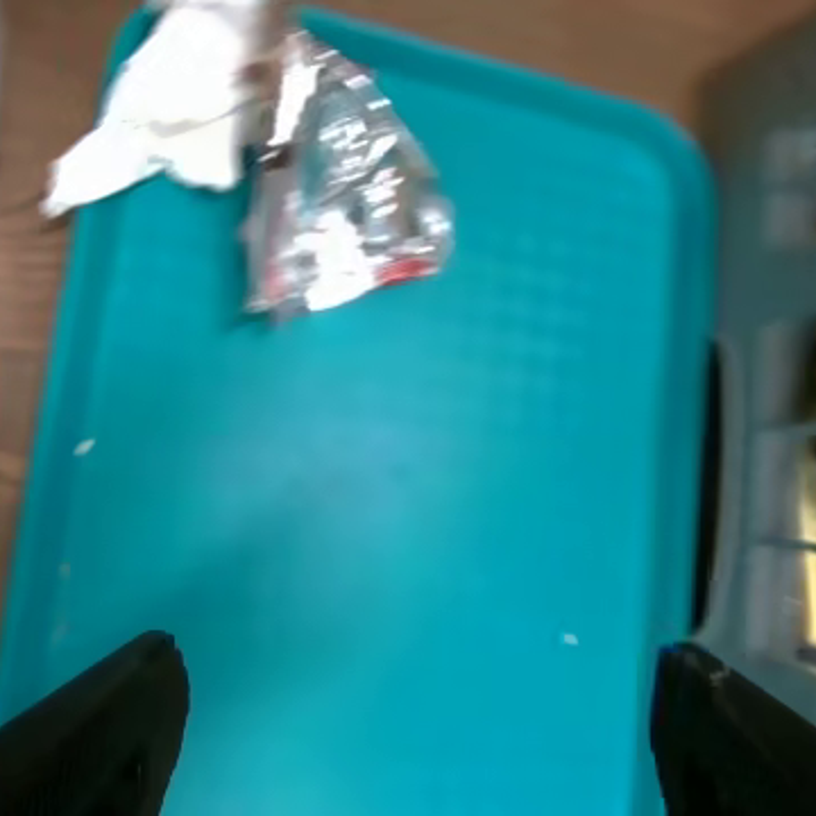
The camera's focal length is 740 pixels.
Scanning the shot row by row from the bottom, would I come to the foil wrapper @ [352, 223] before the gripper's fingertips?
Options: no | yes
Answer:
no
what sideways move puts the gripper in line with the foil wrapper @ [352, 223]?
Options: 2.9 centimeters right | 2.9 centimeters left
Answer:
2.9 centimeters left
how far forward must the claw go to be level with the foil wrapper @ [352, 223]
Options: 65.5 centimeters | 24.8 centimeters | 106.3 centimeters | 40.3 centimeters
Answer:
24.8 centimeters
